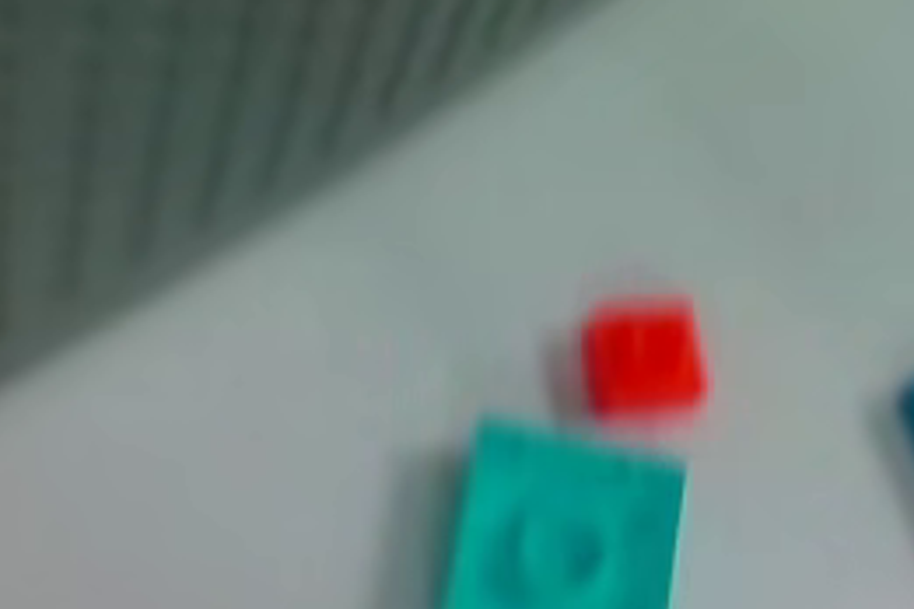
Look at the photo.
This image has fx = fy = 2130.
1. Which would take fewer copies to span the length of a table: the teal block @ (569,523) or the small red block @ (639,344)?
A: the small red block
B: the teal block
B
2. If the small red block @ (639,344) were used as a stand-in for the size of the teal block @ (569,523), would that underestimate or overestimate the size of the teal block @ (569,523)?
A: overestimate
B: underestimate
B
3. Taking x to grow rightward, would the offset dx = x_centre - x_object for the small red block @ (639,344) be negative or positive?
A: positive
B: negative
B
